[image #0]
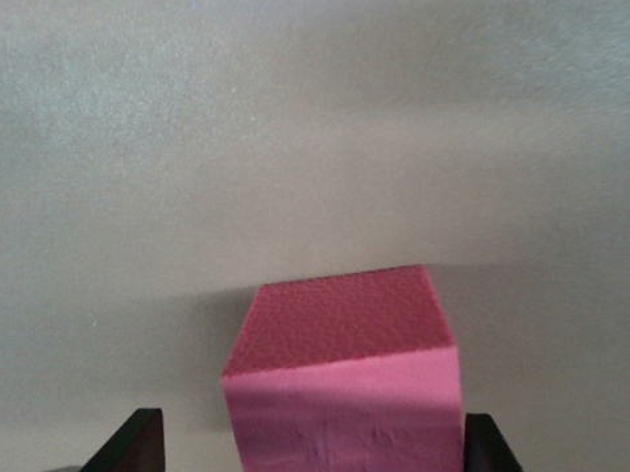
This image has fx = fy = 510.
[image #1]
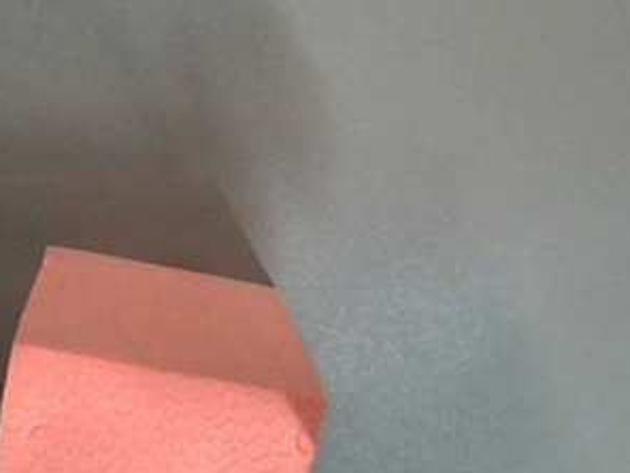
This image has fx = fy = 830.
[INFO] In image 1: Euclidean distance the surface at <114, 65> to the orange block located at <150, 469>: 0.094 metres
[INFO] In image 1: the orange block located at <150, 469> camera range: 0.153 metres
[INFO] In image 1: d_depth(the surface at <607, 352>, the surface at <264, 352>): 0.068 metres
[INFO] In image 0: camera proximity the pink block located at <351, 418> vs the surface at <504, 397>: the pink block located at <351, 418>
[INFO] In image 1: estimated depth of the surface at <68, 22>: 0.185 metres
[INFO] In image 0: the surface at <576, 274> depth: 0.176 metres
